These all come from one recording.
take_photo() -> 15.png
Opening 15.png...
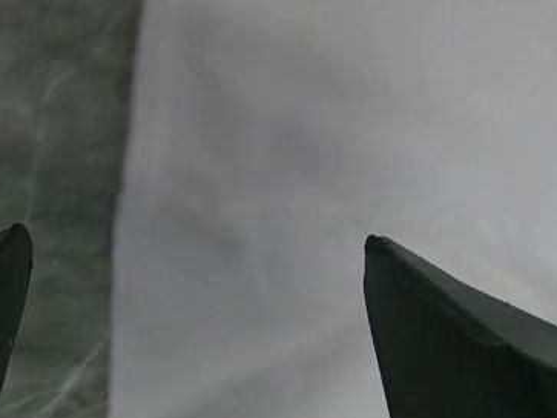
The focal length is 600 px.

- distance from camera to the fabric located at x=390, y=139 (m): 0.237
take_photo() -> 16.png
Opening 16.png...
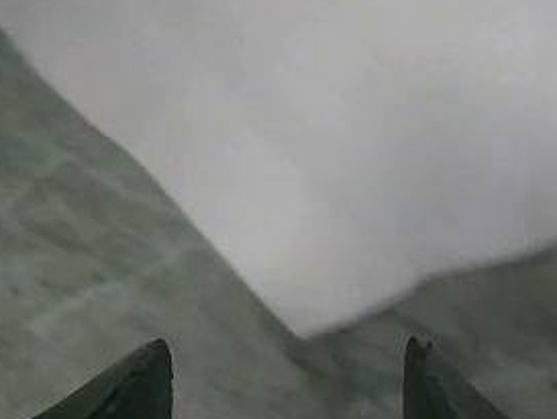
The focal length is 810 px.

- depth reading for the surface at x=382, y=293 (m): 0.177
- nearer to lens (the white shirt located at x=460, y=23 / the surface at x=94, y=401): surface at x=94, y=401
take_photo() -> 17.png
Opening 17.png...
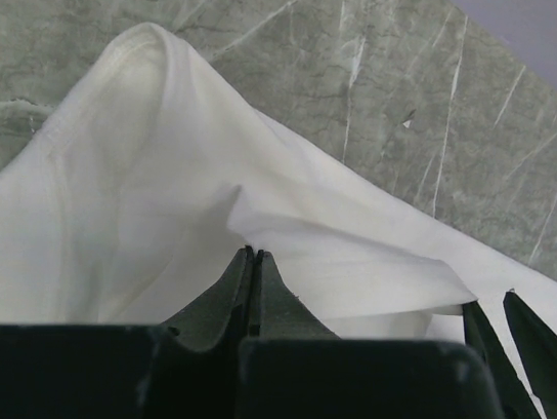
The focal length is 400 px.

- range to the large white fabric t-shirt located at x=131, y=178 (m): 0.186
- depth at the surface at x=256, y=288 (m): 0.106
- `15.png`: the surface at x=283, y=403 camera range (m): 0.271
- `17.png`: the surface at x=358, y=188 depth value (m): 0.260
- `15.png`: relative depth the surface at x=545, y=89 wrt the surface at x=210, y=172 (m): 0.042
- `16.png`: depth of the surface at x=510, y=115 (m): 0.164
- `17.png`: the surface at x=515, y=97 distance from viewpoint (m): 0.348
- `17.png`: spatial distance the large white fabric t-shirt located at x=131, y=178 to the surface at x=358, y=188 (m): 0.141
